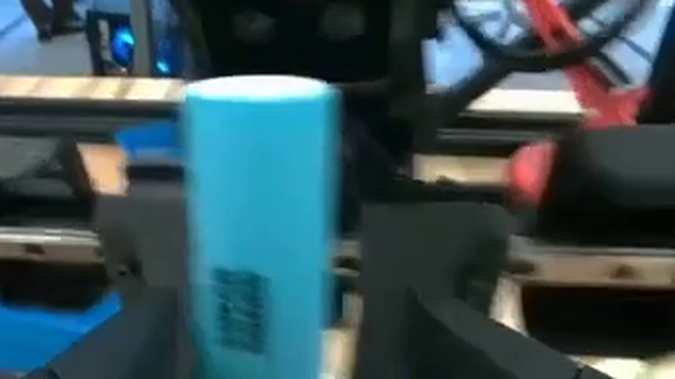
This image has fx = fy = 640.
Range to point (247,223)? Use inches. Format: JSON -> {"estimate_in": 3.1}
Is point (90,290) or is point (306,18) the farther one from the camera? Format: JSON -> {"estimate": "point (90,290)"}
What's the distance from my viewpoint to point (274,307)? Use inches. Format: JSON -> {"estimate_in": 3.3}
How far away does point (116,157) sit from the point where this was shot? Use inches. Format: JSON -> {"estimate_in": 23.7}
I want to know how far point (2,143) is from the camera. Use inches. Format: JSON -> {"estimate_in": 5.9}
